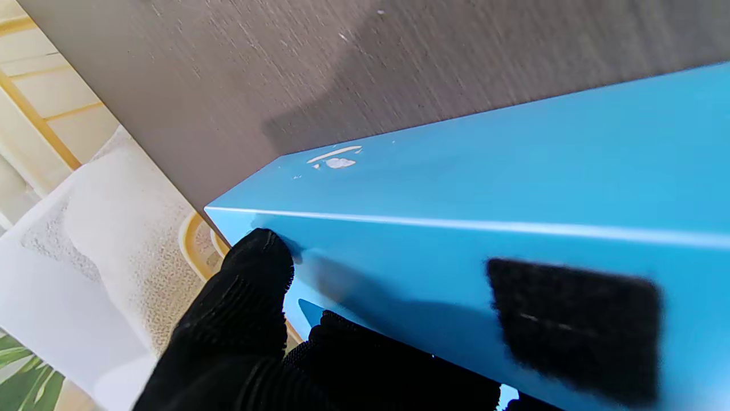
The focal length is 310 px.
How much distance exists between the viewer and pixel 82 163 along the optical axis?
35.0 centimetres

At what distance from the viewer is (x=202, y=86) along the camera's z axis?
19.0 centimetres

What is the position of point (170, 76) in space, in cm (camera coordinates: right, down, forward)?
(-12.5, -9.5, 20.8)

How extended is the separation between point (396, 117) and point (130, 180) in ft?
1.29

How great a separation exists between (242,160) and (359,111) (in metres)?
0.13

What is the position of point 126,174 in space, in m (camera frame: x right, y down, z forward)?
(-0.279, -0.053, 0.377)

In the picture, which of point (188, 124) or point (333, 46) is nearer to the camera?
point (333, 46)

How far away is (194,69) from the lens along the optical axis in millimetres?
183

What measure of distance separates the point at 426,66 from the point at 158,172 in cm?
41.4

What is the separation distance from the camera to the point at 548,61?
75 mm

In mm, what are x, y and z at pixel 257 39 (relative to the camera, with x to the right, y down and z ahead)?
(-43, -77, 134)

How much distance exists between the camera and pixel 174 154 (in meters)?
0.31

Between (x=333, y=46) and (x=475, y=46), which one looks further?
(x=333, y=46)

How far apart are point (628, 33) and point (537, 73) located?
0.02 m

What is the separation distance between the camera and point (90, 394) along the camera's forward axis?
306mm

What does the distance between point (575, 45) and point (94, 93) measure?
0.49 meters

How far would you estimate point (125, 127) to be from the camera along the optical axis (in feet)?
1.20

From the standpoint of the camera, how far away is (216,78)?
0.17 meters

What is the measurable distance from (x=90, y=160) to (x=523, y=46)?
446 mm

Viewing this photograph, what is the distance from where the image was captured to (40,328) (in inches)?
11.50

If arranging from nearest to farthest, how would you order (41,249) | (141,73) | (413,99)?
(413,99) < (141,73) < (41,249)

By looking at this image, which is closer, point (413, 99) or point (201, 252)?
point (413, 99)

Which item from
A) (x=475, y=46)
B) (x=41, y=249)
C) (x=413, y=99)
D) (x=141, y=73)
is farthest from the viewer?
(x=41, y=249)
